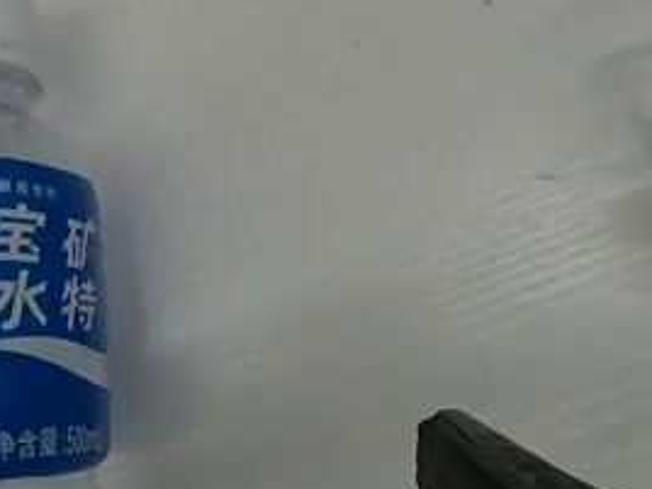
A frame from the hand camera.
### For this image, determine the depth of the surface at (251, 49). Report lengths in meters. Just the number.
0.260

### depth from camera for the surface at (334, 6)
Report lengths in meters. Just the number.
0.262

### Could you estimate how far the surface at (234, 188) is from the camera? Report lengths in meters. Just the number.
0.255

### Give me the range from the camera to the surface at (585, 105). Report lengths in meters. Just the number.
0.259

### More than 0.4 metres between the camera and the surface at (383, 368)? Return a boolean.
false

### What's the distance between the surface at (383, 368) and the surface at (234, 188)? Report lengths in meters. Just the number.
0.061

